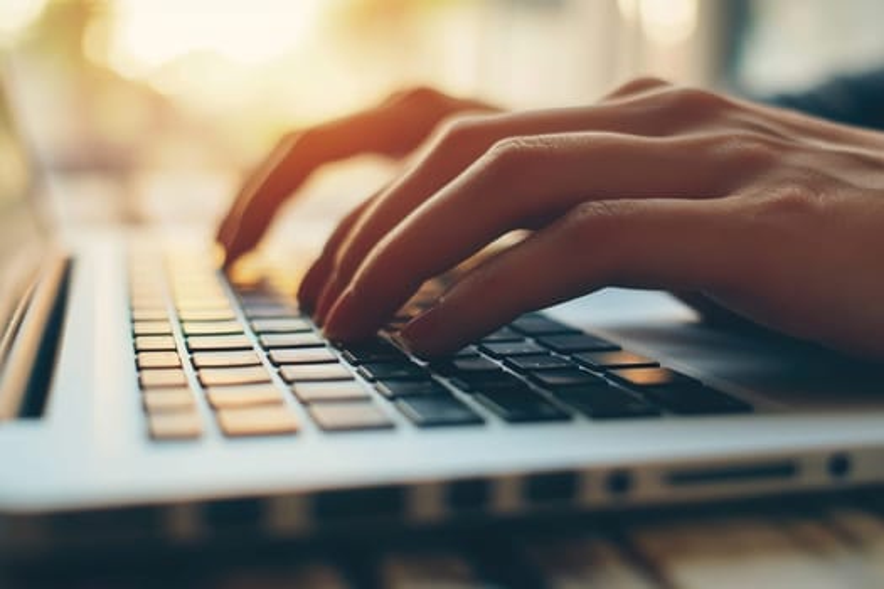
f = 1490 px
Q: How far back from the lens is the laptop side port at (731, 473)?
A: 25.2cm
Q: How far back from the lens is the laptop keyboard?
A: 29.4cm
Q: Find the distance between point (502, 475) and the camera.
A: 23.9cm
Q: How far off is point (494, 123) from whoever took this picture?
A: 37.2cm
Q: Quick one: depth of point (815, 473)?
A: 25.7cm
